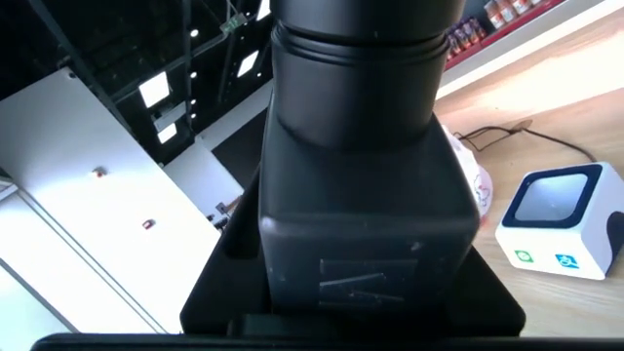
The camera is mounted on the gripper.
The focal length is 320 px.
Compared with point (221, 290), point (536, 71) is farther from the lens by 55.7 cm.
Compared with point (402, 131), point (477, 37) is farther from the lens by 172.6 cm.
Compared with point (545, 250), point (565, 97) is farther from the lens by 27.8 cm.
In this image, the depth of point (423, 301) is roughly 6.6 cm.
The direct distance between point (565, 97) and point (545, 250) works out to 43.7 cm.
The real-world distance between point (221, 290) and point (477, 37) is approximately 212.6 cm.
